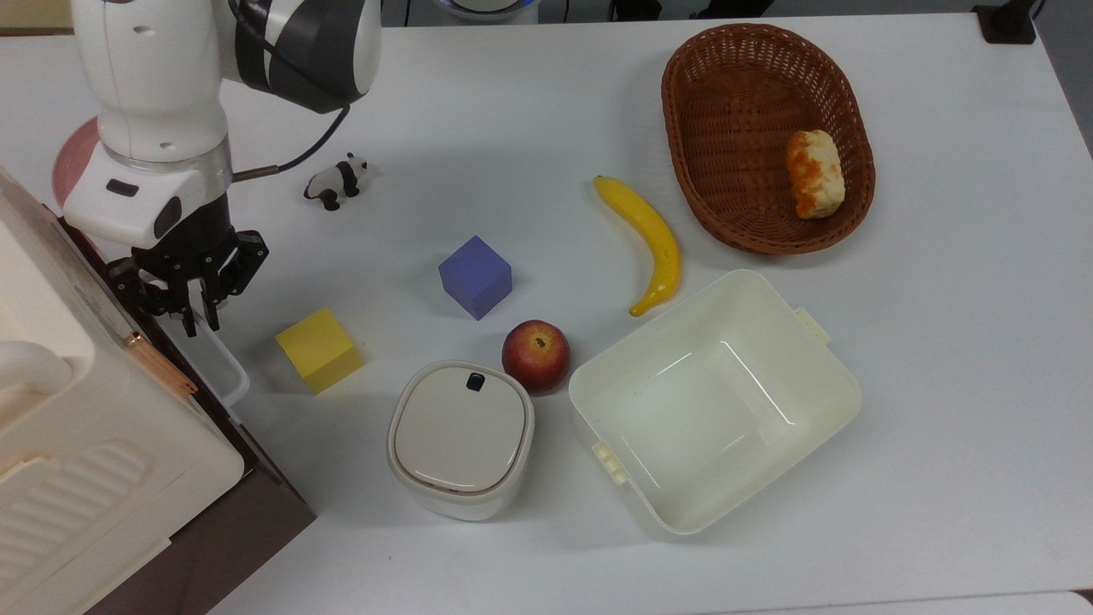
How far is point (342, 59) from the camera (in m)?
0.556
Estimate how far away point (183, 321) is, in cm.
70.9
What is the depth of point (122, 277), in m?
0.635
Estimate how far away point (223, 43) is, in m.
0.552
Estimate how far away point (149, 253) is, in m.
0.628
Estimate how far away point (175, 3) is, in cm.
47.2
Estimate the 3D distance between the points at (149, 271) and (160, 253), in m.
0.040
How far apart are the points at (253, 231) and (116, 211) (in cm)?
17.1
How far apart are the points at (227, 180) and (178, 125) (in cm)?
7.5
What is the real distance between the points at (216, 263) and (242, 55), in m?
0.192
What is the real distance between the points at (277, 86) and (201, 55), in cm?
7.3
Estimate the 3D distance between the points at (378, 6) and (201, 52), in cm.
14.5
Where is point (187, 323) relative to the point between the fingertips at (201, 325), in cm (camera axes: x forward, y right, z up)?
-2.6, -0.1, 0.2
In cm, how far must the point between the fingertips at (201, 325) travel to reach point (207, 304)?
3.1
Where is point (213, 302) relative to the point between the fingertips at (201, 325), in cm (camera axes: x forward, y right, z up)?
-2.9, 2.4, 2.1
